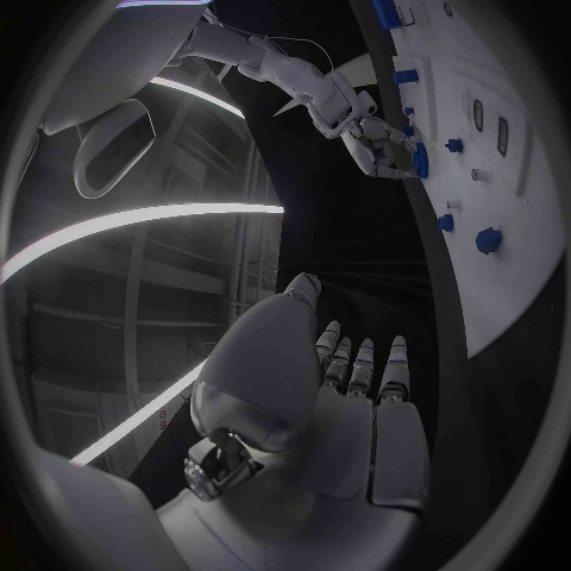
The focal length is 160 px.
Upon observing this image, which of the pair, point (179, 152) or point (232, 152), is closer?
point (179, 152)

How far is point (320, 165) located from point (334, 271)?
2.520ft

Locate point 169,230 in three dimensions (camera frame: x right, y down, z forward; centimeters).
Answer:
(-149.6, -56.8, 169.3)

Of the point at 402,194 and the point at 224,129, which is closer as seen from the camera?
the point at 402,194

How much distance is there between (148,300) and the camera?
155.2cm

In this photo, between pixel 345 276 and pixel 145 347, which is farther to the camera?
pixel 145 347

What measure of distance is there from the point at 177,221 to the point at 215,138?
132.0 centimetres

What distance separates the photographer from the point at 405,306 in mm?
715

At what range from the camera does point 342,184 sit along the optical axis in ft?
4.175

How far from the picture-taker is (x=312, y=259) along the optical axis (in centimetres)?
130.4

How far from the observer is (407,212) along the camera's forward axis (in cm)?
91.9

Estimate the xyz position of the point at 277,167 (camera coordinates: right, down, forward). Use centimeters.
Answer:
(-10.5, -94.6, 145.6)

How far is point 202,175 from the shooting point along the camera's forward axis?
6.544ft

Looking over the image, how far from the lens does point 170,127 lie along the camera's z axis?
1.367 m

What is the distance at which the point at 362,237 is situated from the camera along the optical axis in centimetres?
109.3

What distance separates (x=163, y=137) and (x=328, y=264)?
7.458 feet

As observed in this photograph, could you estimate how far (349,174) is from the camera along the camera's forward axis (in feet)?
3.881

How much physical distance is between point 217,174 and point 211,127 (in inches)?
27.40

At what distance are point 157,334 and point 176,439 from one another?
155.6 cm

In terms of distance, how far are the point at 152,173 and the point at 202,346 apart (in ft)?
6.167

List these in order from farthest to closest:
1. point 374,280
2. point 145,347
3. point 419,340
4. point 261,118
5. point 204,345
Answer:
point 204,345 > point 145,347 > point 261,118 > point 374,280 > point 419,340

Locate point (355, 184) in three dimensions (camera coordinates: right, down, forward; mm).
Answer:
(568, -693, 1226)

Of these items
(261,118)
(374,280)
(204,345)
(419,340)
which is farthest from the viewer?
(204,345)
